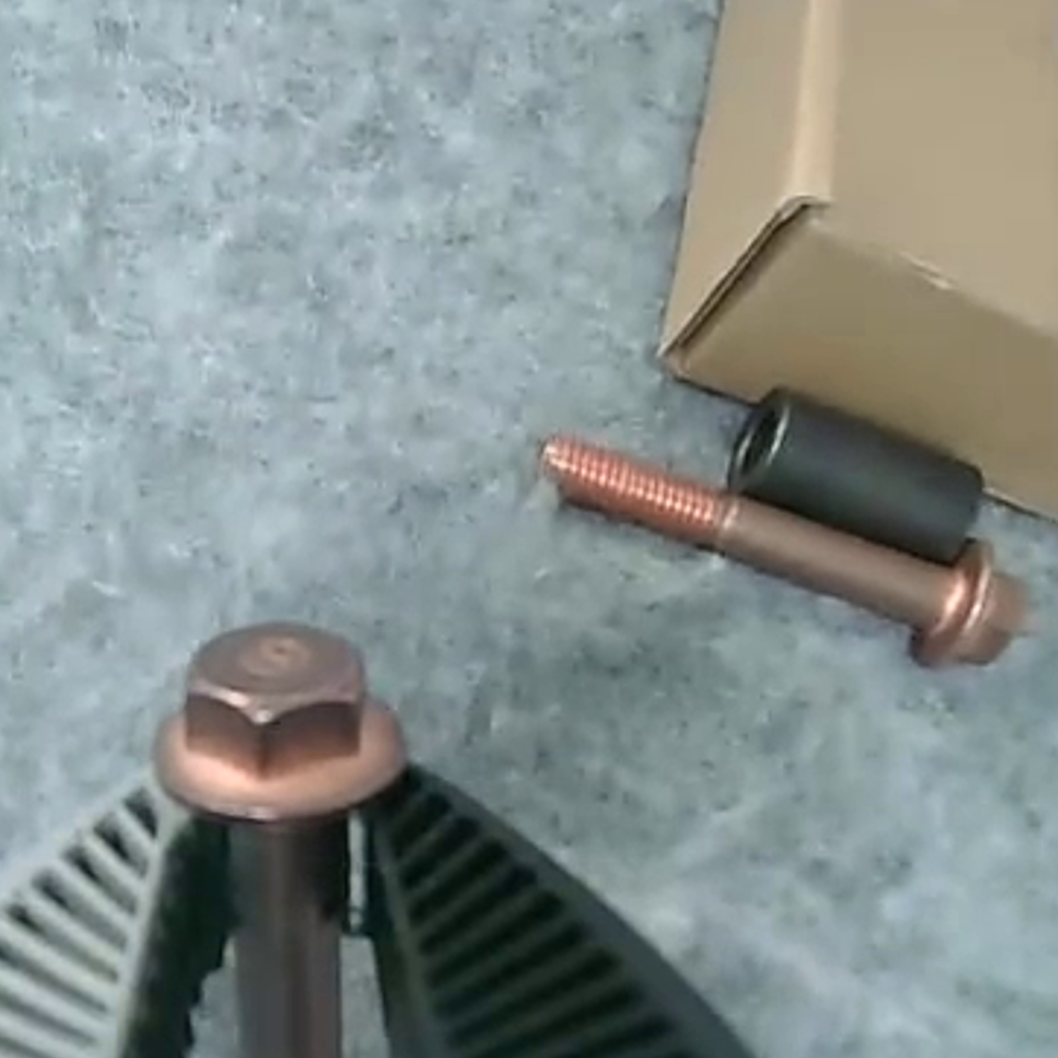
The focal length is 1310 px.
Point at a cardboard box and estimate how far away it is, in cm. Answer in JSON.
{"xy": [945, 317], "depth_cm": 18.7}
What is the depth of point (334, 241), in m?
0.202
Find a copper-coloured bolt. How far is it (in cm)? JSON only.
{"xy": [276, 746], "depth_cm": 11.3}
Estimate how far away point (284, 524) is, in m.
0.182
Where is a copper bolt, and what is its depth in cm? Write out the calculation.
Location: (960, 609)
Edges: (603, 513), (1019, 622)
Span in the image = √((1019 - 603)² + (622 - 513)²) = 430 px
Actual span ≈ 6.0 cm
Depth = focal length × actual span / span in the image = 1310 × 6.0 / 430 = 18.3 cm
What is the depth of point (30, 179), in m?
0.194
